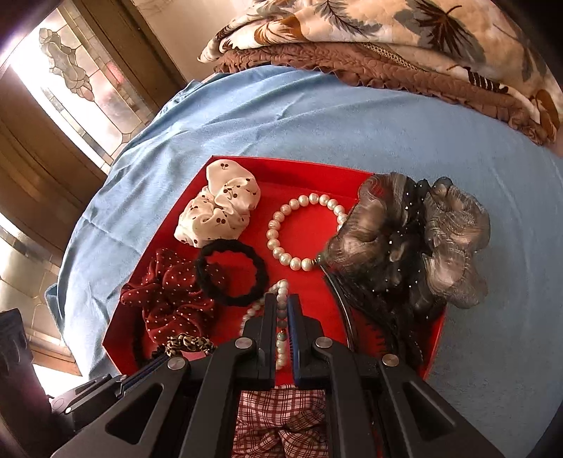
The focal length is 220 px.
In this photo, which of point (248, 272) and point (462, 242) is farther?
point (248, 272)

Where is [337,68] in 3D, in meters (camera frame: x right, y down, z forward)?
(0.107, -0.316, 0.285)

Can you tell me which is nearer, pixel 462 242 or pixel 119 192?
pixel 462 242

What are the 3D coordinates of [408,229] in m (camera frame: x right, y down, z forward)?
(0.075, -0.008, 0.107)

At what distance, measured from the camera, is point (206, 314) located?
0.149 meters

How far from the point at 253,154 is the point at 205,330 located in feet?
0.681

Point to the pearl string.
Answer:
(280, 338)

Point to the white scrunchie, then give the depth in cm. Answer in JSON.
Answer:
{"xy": [218, 208], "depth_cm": 17.0}

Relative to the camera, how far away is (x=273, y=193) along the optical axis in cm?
20.4

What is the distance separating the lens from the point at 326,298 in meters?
0.144

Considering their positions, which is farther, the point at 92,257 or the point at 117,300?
the point at 92,257

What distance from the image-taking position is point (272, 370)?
6.9 cm

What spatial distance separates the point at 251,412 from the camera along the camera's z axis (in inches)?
3.59

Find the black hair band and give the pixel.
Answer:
(231, 271)

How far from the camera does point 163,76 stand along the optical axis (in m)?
0.685

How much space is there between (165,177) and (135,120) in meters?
0.762

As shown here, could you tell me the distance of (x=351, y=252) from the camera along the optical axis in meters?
0.122

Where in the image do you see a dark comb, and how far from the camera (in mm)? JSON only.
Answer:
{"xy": [366, 310], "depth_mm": 105}

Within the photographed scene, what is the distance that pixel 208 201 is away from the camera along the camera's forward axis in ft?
0.579

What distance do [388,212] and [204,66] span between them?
1.079 metres

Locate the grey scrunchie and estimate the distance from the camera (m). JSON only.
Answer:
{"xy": [422, 240], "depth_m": 0.096}

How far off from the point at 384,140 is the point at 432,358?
219 millimetres
